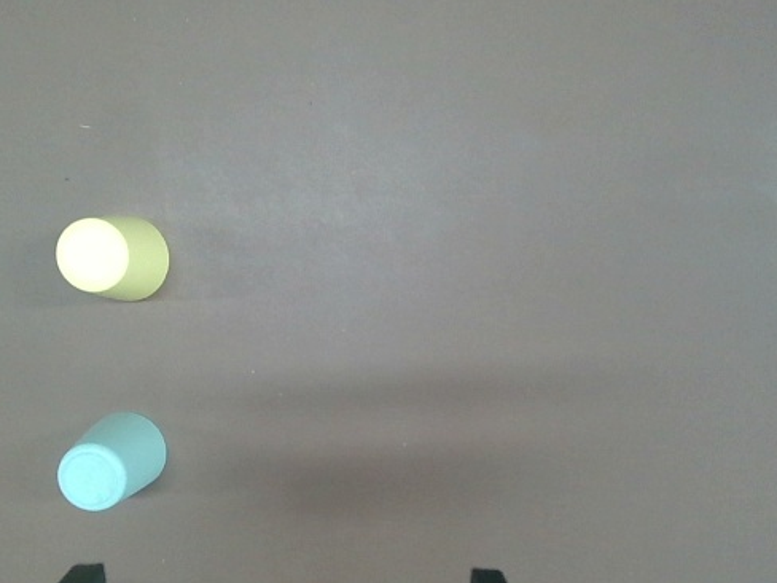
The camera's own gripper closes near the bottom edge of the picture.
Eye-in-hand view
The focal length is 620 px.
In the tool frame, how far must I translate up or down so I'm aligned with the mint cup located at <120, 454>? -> 0.06 metres down
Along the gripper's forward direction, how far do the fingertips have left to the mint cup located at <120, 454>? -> 0.33 metres
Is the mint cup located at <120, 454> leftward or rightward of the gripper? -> left
